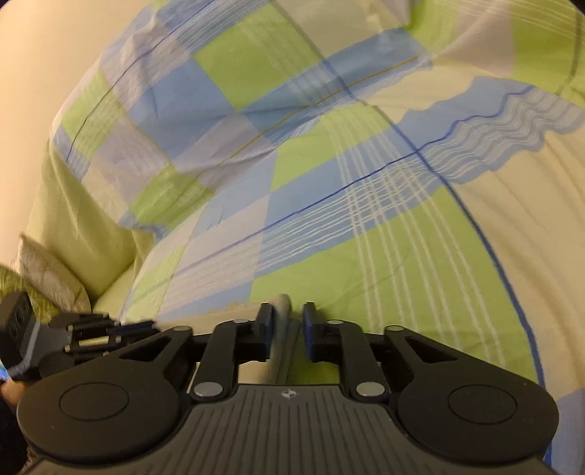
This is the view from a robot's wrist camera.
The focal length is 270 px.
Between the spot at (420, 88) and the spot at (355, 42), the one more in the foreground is the spot at (420, 88).
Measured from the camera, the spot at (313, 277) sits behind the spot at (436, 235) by 0.045 m.
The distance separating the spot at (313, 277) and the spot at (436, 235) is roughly 0.087 m.
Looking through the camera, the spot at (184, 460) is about 0.034 m away.
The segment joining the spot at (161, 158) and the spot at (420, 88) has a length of 0.452 m.
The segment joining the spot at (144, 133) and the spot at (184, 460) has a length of 0.530 m.
